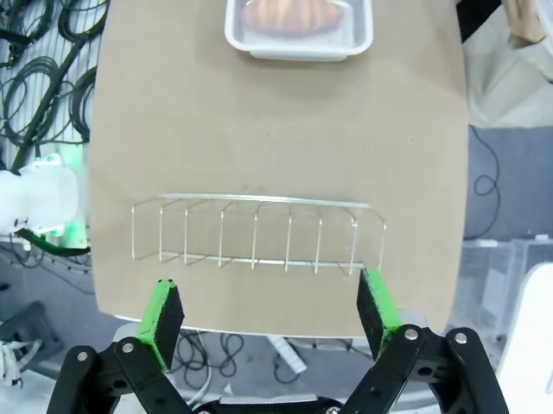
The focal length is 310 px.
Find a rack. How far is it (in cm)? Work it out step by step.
Location: (221, 228)
Edges: (255, 269), (260, 195)
Span in pixels = sqrt((260 - 255)**2 + (269 - 195)**2) = 74 px
Physical span ~ 10.7 cm
Distance = focal length * physical span / span in pixels = 310 * 10.7 / 74 = 44.8 cm
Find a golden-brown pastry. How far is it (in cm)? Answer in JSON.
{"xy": [289, 17], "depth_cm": 38.1}
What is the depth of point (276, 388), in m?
1.493
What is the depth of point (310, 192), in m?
0.440
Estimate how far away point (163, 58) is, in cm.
43.2
